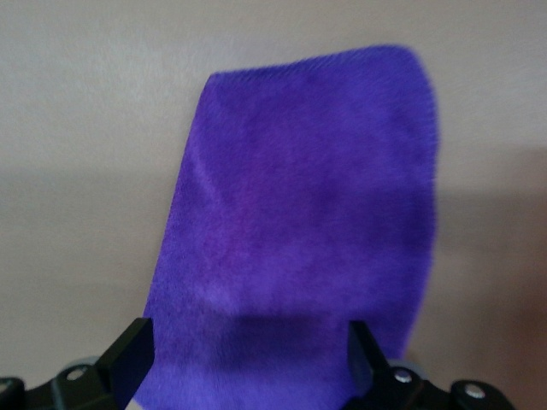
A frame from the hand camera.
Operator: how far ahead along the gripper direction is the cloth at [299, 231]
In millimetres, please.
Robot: 21 mm.
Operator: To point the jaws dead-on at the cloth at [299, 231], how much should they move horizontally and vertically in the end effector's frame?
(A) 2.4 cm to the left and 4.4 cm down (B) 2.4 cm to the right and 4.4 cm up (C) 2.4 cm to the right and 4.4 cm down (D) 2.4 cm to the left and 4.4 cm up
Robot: B
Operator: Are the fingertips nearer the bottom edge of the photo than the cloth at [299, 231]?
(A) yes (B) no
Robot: A
